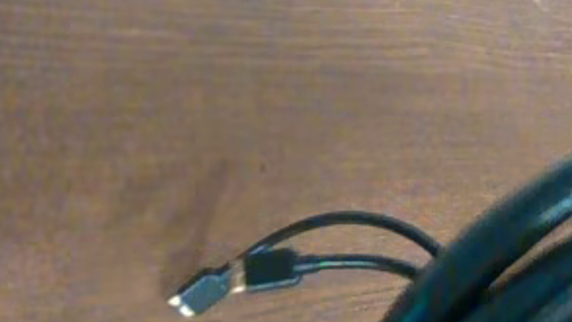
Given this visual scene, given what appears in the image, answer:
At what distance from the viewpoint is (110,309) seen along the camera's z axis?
291 millimetres

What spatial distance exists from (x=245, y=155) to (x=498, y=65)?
0.604 feet

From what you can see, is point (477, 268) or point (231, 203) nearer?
point (477, 268)

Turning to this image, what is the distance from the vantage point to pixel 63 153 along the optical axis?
0.316m

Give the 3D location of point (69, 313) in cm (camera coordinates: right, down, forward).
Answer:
(-9.7, 6.9, 28.6)

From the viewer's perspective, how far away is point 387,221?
34.3 cm

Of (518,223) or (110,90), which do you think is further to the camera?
(110,90)

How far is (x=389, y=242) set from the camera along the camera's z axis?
33.9 centimetres

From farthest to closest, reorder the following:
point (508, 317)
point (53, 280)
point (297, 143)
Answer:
point (297, 143), point (53, 280), point (508, 317)

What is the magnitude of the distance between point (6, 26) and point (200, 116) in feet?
0.348

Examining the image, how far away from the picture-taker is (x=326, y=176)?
1.138ft

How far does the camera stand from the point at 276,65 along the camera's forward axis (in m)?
0.367

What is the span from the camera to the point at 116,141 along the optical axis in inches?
12.79

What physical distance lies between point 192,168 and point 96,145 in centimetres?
4.8

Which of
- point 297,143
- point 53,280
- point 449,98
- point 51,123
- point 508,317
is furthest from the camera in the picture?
point 449,98

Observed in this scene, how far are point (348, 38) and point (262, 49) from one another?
55 mm

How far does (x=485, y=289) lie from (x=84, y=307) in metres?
0.244

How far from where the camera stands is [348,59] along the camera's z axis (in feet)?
1.252

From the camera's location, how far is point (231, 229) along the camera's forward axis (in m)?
0.321

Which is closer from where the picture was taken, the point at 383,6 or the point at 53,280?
the point at 53,280

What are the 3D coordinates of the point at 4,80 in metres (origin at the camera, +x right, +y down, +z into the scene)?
(-0.138, -0.039, 0.324)

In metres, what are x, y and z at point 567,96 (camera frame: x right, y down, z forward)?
(0.186, -0.043, 0.415)

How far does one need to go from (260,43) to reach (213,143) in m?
0.070
